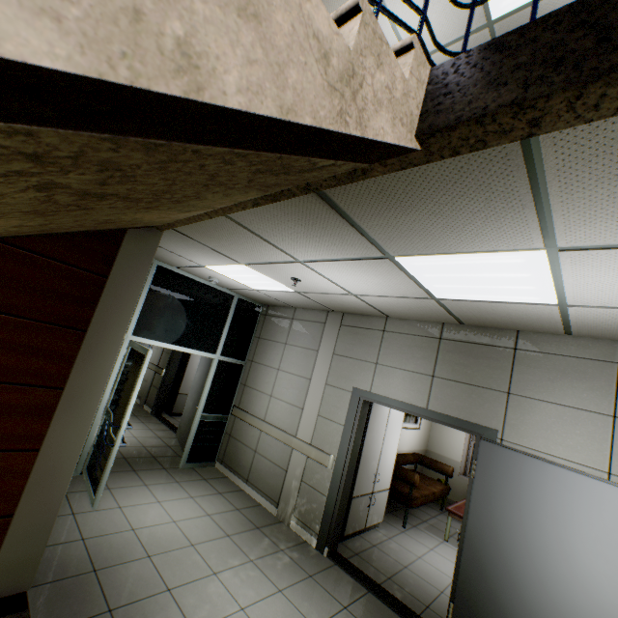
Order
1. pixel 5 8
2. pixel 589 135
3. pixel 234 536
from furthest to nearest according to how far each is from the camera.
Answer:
pixel 234 536
pixel 589 135
pixel 5 8

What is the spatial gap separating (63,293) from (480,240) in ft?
10.3

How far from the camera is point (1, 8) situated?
0.36 metres

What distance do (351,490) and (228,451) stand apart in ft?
8.25

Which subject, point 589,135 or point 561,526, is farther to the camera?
point 561,526

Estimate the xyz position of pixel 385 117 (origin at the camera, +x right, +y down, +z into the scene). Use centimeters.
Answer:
(24, -60, 97)

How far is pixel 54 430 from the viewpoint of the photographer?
8.39ft

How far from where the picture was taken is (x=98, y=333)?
2.73 meters

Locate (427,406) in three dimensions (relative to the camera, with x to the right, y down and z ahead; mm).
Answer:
(1462, 1199, 3818)

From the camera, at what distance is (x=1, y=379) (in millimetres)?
2328

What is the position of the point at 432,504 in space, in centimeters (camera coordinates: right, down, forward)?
(284, 452, 714)

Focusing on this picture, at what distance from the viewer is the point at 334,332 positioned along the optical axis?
16.6ft

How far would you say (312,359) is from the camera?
523cm

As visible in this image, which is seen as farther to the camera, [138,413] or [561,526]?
[138,413]

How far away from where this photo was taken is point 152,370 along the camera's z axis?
8969 mm

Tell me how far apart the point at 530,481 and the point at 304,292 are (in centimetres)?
319

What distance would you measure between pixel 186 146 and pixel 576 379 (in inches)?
151

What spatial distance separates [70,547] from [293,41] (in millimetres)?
4454

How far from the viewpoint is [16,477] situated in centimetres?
243

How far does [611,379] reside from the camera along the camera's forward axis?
9.35ft

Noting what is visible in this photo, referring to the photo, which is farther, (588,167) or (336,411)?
(336,411)

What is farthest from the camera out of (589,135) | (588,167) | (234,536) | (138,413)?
(138,413)

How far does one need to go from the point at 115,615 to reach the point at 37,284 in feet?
8.97
